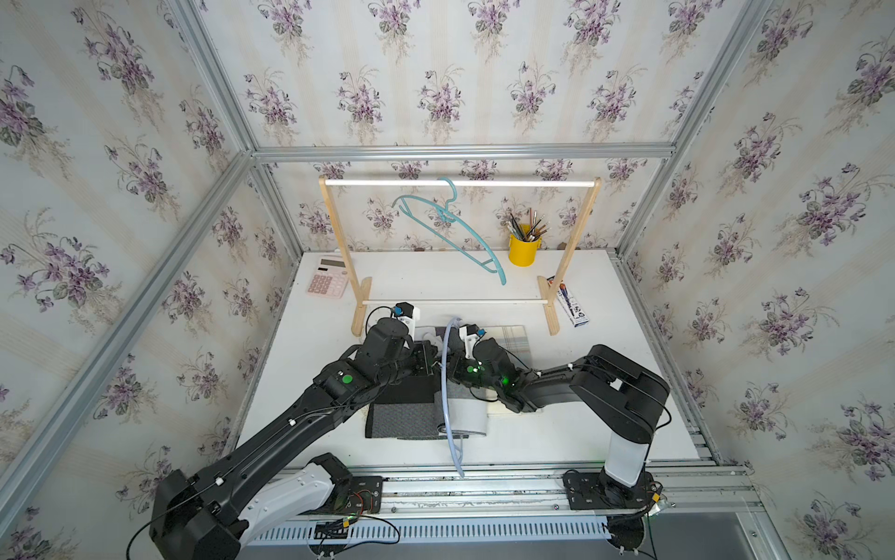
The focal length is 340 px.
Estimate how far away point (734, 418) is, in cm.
81.0
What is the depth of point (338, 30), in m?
0.769
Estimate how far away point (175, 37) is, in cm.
72.2
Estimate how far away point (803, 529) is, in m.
0.658
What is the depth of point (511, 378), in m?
0.733
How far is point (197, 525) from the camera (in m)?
0.374
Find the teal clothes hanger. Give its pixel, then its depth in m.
(484, 265), 0.819 m
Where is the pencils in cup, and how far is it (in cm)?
(536, 228), 114.1 cm
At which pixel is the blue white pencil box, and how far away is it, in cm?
(577, 316), 104.5 cm
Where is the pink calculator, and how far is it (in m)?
(328, 277), 1.129 m
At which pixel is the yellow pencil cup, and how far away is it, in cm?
(522, 253), 116.7 cm
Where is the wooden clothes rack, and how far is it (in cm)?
(547, 291), 110.4 cm
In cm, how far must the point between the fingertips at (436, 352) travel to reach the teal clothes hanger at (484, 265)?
23.4
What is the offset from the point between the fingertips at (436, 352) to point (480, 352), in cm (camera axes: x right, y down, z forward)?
9.4, -0.9, -4.3
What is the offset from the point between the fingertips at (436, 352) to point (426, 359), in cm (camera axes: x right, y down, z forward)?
-1.6, -0.9, -10.8
